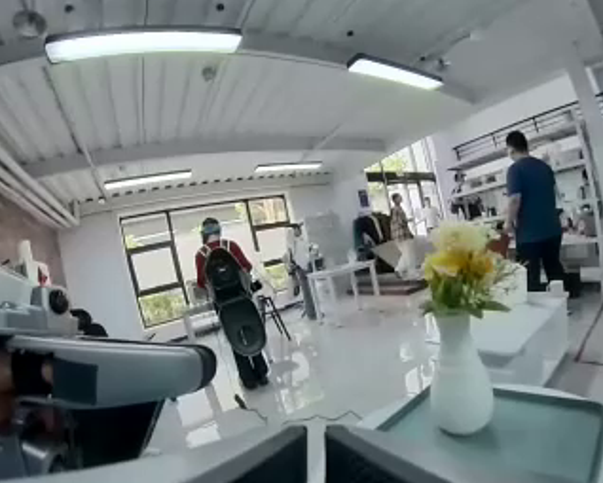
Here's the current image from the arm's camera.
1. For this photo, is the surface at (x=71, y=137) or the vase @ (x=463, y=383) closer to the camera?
The vase @ (x=463, y=383).
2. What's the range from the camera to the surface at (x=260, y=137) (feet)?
14 feet.
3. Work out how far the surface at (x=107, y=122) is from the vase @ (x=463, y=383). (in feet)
12 feet.
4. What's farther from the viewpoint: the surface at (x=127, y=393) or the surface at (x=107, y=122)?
The surface at (x=107, y=122).
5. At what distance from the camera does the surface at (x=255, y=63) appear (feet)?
8 feet.
